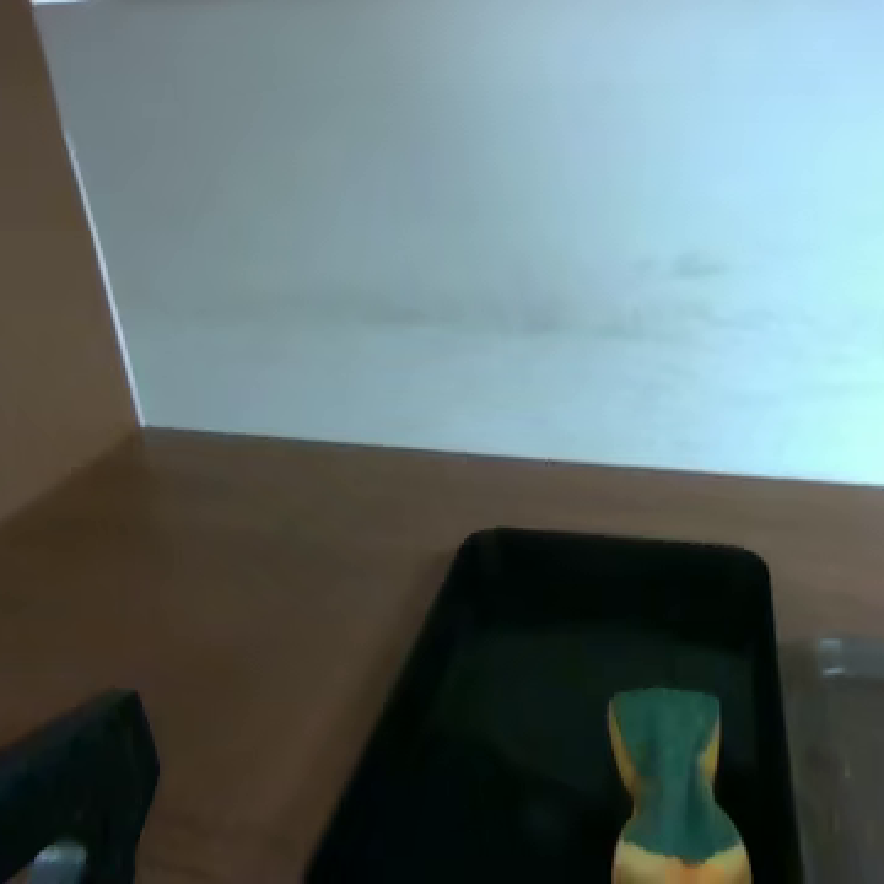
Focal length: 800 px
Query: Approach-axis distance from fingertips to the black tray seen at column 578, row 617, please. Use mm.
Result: ~321 mm
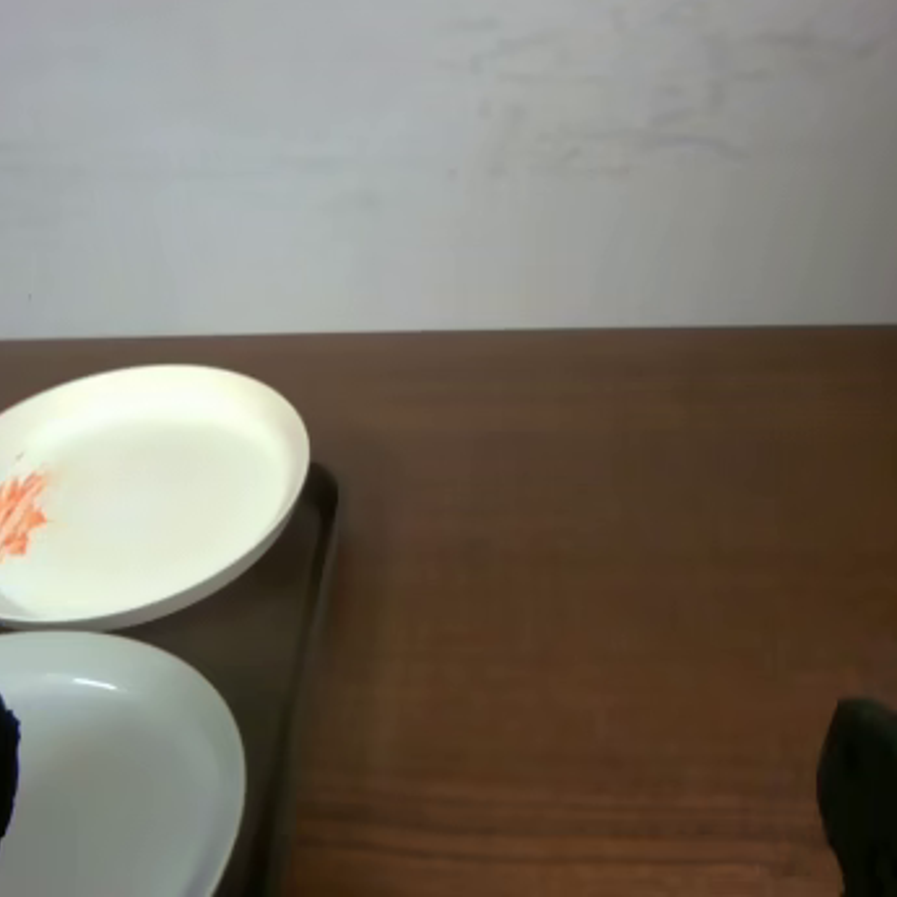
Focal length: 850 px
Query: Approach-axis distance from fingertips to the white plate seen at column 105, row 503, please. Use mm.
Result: ~302 mm
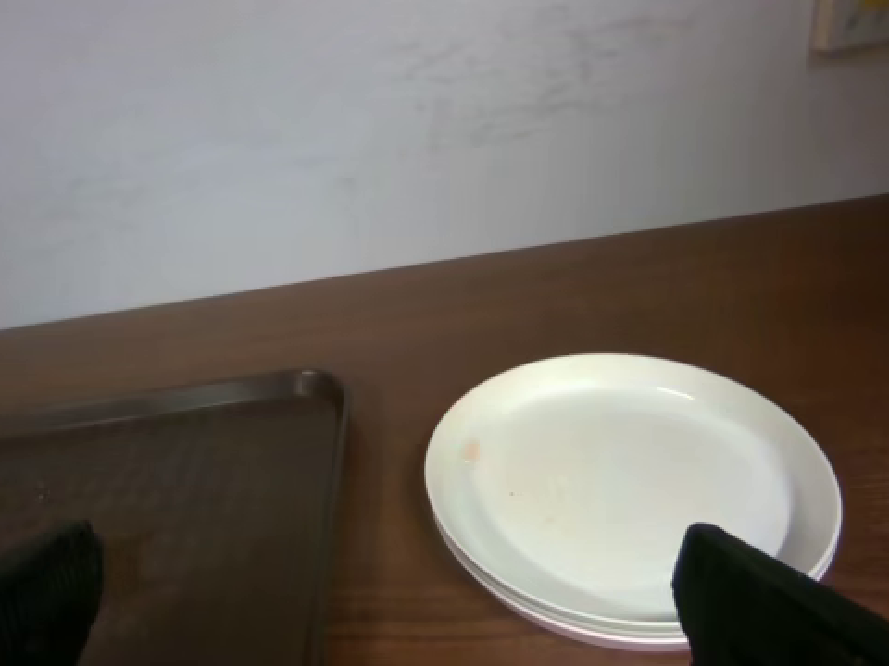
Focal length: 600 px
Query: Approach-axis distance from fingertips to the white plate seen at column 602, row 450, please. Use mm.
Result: ~202 mm
